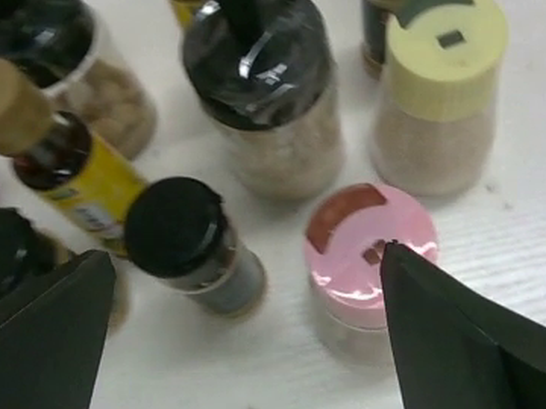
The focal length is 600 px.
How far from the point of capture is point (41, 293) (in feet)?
0.362

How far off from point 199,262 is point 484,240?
16.2 cm

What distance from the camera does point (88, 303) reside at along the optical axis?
0.429ft

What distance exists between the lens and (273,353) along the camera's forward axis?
305mm

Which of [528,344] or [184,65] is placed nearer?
[528,344]

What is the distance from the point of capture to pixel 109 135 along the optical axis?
1.090 ft

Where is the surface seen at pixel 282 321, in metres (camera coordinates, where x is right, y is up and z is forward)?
(0.005, -0.060, 0.310)

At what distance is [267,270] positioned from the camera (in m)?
0.322

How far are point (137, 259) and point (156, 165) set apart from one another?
5.60 inches

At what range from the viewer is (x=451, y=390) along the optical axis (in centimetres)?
9.7

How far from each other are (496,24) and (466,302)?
6.43 inches

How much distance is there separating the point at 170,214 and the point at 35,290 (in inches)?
4.48

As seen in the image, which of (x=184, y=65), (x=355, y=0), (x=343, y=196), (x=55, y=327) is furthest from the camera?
(x=355, y=0)

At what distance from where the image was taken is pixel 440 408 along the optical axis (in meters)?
0.103

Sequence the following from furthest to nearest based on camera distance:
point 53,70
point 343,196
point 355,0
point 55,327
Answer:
point 355,0 → point 53,70 → point 343,196 → point 55,327

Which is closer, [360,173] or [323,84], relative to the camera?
[323,84]

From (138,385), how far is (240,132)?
0.147 metres

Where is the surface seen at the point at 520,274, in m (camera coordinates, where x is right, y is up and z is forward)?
(0.123, -0.035, 0.299)

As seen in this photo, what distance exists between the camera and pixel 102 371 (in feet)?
1.037

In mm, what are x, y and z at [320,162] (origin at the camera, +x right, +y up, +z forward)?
(24, 21, 306)

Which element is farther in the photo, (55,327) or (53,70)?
(53,70)

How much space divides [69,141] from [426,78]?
14.3cm

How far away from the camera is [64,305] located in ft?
0.378
